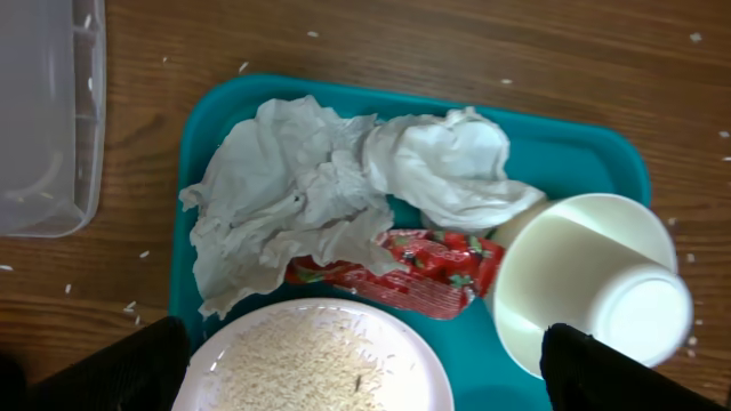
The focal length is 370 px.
Question: To slide the small white cup located at (640, 314) away from the red wrapper located at (425, 262), which way should I push it, left or right, from the camera's view?
Answer: Right

Question: If the small white cup located at (640, 314) and the red wrapper located at (425, 262) swapped places, would the small white cup located at (640, 314) end up farther right in the picture?
Answer: No

